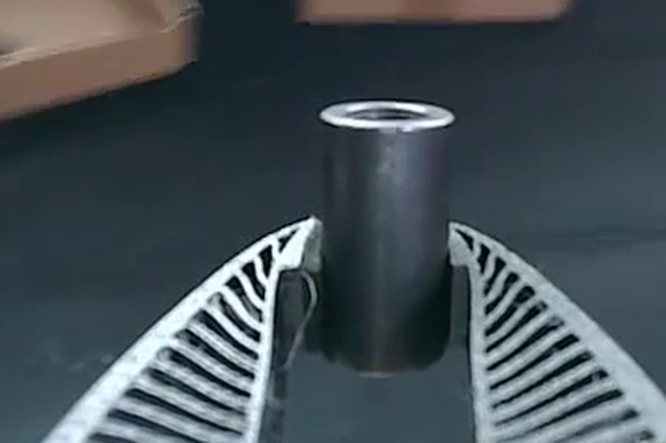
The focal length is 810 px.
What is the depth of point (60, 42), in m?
0.46
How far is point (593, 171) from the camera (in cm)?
49.0
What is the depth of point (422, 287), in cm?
12.5
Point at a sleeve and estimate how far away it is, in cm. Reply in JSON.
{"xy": [387, 202], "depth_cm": 12.1}
